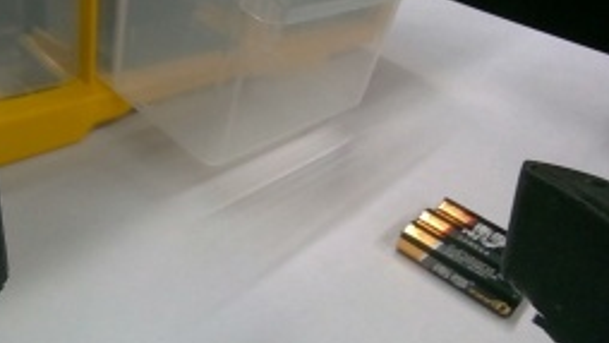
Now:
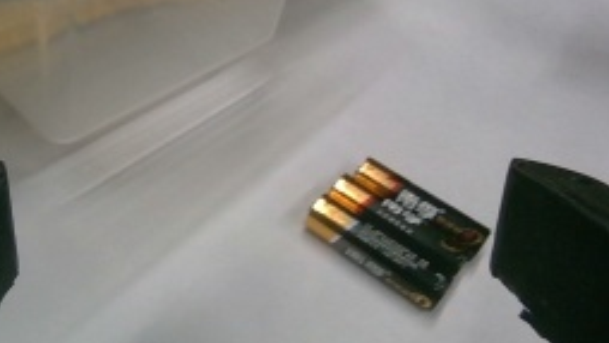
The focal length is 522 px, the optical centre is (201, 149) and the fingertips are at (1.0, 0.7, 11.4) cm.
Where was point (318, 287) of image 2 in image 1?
[410, 294]
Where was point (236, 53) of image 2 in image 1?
[330, 114]
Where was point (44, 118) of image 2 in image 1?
[197, 146]
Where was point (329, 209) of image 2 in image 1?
[418, 232]
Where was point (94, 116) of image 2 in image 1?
[236, 146]
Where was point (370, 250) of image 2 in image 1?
[455, 265]
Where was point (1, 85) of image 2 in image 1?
[160, 121]
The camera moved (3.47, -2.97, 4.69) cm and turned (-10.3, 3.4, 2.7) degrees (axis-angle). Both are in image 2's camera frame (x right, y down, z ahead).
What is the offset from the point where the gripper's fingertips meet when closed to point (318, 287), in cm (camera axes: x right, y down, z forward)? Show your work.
Match in image 1: (410, 294)
Lens distortion: small
Without the rotation = (410, 294) rotated by (10.3, -3.4, -2.7) degrees = (373, 186)
Disparity in y = 186 - 287 = -101 px
Pixels from centre = 186 - 149 = 37 px
Depth = (focal length · move down - pixels from centre · move ahead) / disparity = (522 · (-2.97) - 37 · 4.69) / (-101) = (-1550.34 - 173.53) / (-101) = -1723.87 / (-101) = 17.1 cm
Right of the camera = (x - centre x) · depth / focal length = (318 - 201) · 17.1 / 522 = 3.8 cm
Down from the camera = (y - centre y) · depth / focal length = (287 - 149) · 17.1 / 522 = 4.5 cm
From the fingertips = (right, down, depth) - fingertips = (3.8, 4.5, 17.1) - (1.0, 0.7, 11.4) = (2.8, 3.8, 5.7) cm
Would the fingertips close on that exact spot? no
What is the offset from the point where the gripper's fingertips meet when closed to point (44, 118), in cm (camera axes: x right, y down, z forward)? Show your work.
Match in image 1: (197, 146)
Lens distortion: small
Without the rotation = (197, 146) rotated by (10.3, -3.4, -2.7) degrees = (163, 52)
Disparity in x = 163 - 44 = 119 px
Pixels from centre = 163 - 201 = -38 px
Depth = (focal length · move right - pixels from centre · move ahead) / disparity = (522 · 3.47 - (-38) · 4.69) / 119 = (1811.34 - (-178.22)) / 119 = 1989.56 / 119 = 16.7 cm
Right of the camera = (x - centre x) · depth / focal length = (44 - 201) · 16.7 / 522 = -5.0 cm
Down from the camera = (y - centre y) · depth / focal length = (118 - 149) · 16.7 / 522 = -1.0 cm
From the fingertips = (right, down, depth) - fingertips = (-5.0, -1.0, 16.7) - (1.0, 0.7, 11.4) = (-6.0, -1.7, 5.3) cm
Would the fingertips close on that exact spot? no
